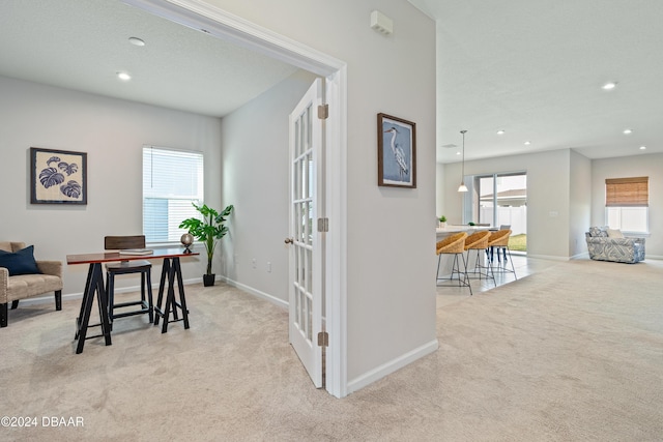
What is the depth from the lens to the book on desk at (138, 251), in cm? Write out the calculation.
Opposite edges: (119, 252), (153, 252)
Physical span across the view ~ 31.5 cm
Span in the image = 153 - 119 = 34 px
Focal length ~ 330 px
Distance from the camera = focal length * physical span / span in the image = 330 * 31.5 / 34 = 305.7 cm
